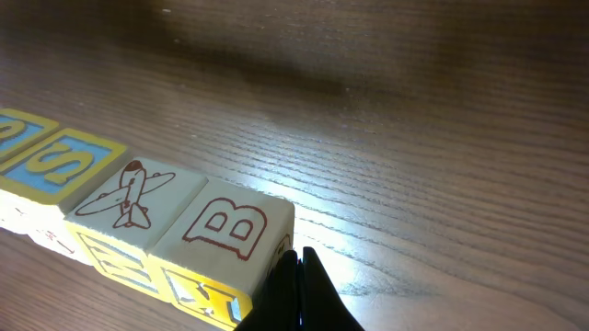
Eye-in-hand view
more distant: point column 164, row 142 or point column 439, row 142 ... point column 164, row 142
more distant: point column 444, row 76 or point column 179, row 108 ... point column 179, row 108
more distant: point column 366, row 277 or point column 363, row 42 ... point column 366, row 277
point column 319, row 197 depth from viewpoint ... 177 mm
point column 319, row 197 distance from point column 179, row 108 ... 105 mm
spatial distance point column 164, row 142 to point column 439, row 142 ... 167 mm
